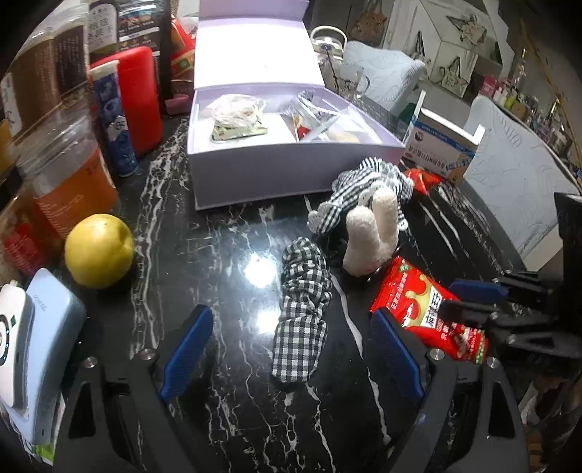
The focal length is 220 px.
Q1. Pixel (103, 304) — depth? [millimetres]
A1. 124 mm.

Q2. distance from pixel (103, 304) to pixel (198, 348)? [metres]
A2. 0.108 m.

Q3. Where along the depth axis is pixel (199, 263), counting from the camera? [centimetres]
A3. 16.0 cm.

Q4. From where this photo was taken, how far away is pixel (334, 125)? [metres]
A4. 0.258 m.

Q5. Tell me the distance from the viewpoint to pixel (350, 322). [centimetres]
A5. 14.6 cm.

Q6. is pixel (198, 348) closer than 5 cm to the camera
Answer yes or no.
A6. No.

